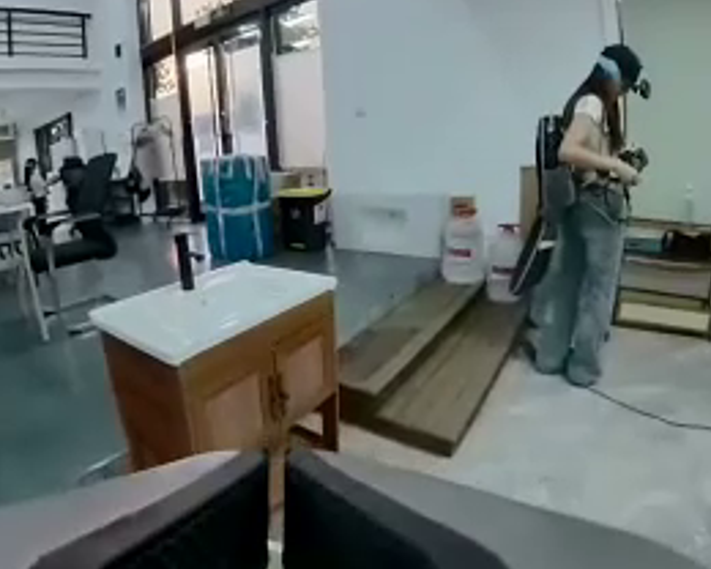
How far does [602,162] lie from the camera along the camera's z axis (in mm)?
1564

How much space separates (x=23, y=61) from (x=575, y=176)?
7.096 m

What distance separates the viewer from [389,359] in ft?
6.313

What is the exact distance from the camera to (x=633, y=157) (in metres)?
1.702

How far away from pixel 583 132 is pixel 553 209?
36.7 cm

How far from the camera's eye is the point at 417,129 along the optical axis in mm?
3194

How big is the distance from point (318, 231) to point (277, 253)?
413mm

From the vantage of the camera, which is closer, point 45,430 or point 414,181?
point 45,430

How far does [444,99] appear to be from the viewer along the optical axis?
301.8 centimetres

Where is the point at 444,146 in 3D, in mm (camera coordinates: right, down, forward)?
(710, -1061, 3128)

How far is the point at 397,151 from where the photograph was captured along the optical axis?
130.70 inches

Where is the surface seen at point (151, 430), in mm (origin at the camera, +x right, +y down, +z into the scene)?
(-511, 387, 952)

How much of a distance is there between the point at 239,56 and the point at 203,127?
3.483ft

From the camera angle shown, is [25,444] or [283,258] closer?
[25,444]

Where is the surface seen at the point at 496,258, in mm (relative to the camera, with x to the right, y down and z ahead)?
(954, -168, 2783)

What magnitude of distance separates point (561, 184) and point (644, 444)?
1.135m

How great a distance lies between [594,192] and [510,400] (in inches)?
39.31

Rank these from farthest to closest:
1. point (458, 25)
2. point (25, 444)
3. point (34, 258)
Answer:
point (458, 25) → point (34, 258) → point (25, 444)

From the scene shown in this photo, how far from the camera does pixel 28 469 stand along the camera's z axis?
1.006 meters

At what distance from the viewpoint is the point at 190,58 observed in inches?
182.49

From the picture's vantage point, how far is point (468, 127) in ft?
9.804

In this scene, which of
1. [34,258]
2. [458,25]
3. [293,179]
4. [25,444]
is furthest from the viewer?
[293,179]

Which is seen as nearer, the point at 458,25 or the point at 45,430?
the point at 45,430
